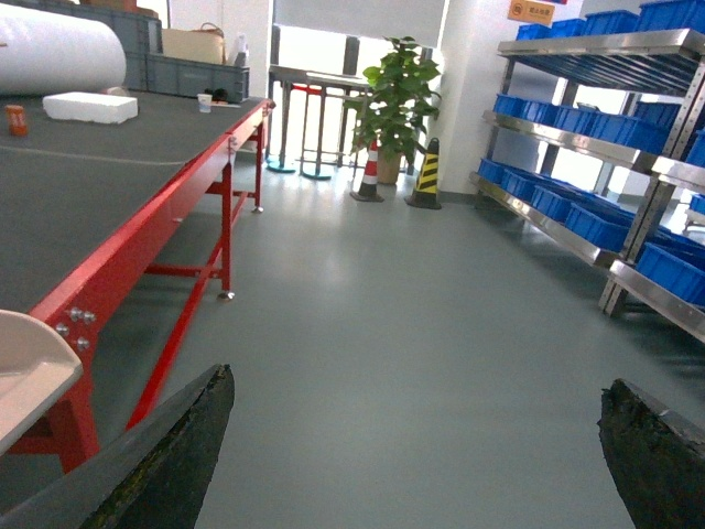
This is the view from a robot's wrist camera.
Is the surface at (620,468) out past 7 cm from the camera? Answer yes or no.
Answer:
yes
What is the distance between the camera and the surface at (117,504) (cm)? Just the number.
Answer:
6.3
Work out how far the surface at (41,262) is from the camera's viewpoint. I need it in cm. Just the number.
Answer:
68.0
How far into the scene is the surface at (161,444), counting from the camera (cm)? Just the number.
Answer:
7.3
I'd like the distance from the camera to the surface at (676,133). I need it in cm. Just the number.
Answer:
224.1
